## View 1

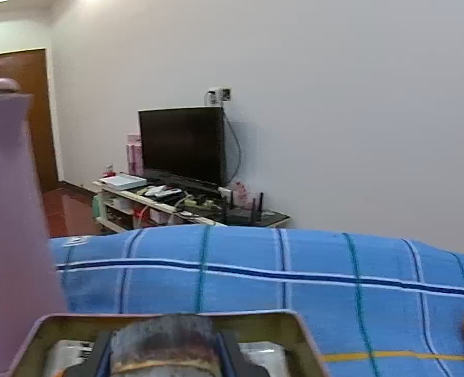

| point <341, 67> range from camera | 4.3 ft |
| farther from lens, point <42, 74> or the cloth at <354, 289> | point <42, 74> |
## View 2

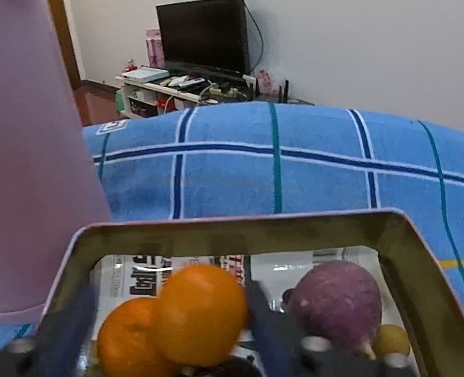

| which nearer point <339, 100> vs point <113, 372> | point <113, 372> |
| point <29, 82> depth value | 0.4 ft |
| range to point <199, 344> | 0.3 ft |
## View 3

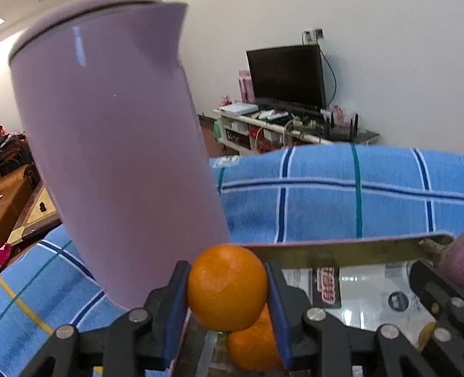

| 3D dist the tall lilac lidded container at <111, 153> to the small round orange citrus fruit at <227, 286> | 0.3 ft |
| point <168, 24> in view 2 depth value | 5.8 ft |
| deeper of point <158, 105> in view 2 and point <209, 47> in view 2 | point <158, 105> in view 2 |
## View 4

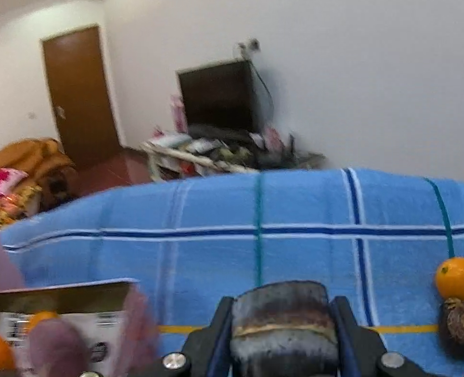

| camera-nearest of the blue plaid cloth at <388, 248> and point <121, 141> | the blue plaid cloth at <388, 248> |
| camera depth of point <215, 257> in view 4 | 0.8 ft |
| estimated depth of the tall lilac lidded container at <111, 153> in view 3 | 0.4 ft |
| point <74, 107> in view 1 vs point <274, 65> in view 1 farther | point <74, 107> in view 1 |
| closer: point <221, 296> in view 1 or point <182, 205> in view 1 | point <221, 296> in view 1 |
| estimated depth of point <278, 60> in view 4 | 5.0 ft |
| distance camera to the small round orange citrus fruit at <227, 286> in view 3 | 0.3 ft |
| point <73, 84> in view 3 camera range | 0.3 ft |
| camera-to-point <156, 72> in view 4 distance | 8.8 ft |
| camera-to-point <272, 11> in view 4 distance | 4.6 ft |
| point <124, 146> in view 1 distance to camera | 8.7 ft |
